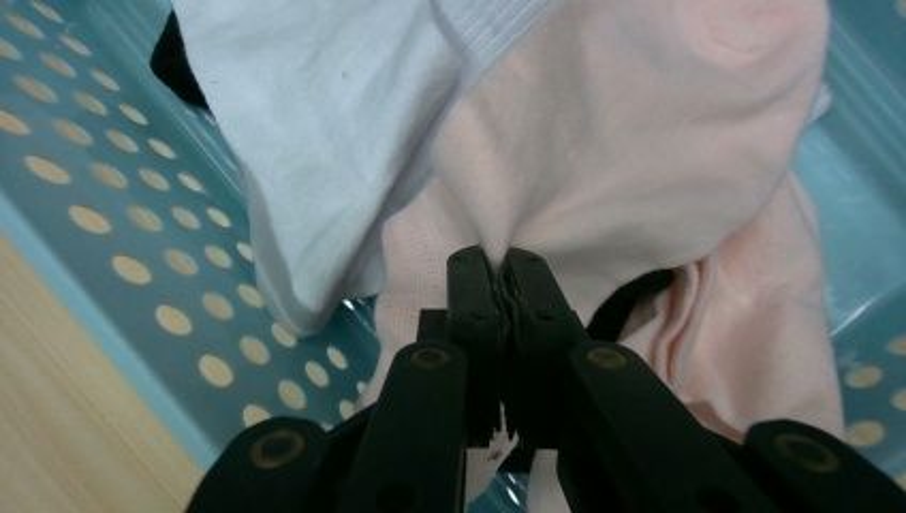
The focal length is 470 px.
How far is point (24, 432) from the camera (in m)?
0.190
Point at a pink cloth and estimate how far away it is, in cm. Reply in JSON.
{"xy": [614, 144], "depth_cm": 10.4}
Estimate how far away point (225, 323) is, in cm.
11.9
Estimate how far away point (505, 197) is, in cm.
10.1
